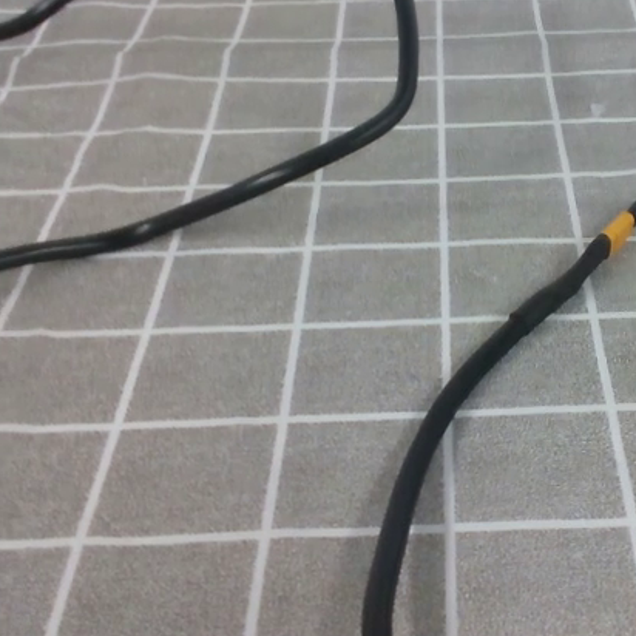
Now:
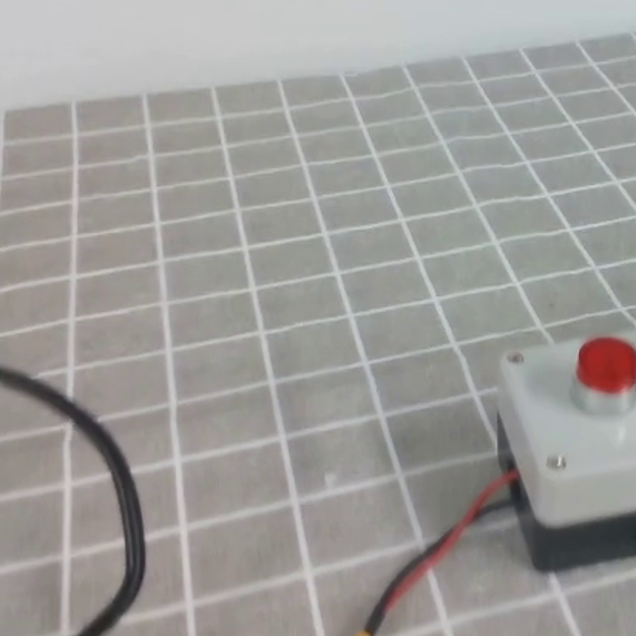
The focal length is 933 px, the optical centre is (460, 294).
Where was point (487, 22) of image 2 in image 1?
out of view
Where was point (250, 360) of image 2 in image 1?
[520, 15]
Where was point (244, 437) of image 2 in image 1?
[509, 69]
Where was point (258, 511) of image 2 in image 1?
[518, 124]
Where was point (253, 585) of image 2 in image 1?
[509, 176]
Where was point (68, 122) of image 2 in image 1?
out of view
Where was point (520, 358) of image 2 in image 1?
out of view
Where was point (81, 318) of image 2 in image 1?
out of view
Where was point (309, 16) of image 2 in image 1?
out of view
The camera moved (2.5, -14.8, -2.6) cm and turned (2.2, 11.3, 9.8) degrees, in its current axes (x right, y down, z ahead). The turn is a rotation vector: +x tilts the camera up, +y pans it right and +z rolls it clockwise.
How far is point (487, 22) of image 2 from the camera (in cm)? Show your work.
Match in image 1: out of view, so can't triangulate
Estimated depth ≈ 72.3 cm
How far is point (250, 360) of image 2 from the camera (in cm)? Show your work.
Match in image 1: (520, 15)
Lens distortion: small
Corrected for the turn = (520, 15) rotated by (-2.2, -11.3, -9.8) degrees = (291, 60)
Shift in y = 60 - 360 = -300 px
Pixels from centre = 60 - 294 = -234 px
Depth = (focal length · move down - pixels from centre · move ahead) / shift = (933 · (-14.8) - (-234) · (-2.6)) / (-300) = (-13808.4 - 608.4) / (-300) = -14416.8 / (-300) = 48.1 cm
